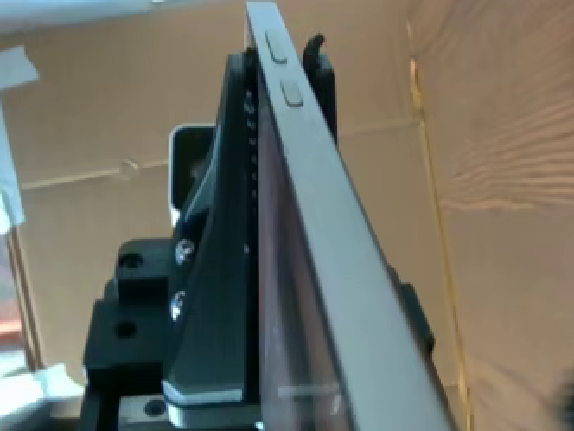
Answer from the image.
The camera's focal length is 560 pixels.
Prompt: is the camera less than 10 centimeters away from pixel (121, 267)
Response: nope

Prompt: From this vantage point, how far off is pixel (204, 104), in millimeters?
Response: The camera is 771 millimeters from pixel (204, 104).

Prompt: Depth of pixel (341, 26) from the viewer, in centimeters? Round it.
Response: Looks like 77 centimeters.

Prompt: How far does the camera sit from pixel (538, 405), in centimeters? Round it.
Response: The camera is 55 centimeters from pixel (538, 405).

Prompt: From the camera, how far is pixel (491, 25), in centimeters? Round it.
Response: I'd estimate 52 centimeters.

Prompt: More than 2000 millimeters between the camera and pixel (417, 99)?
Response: nope

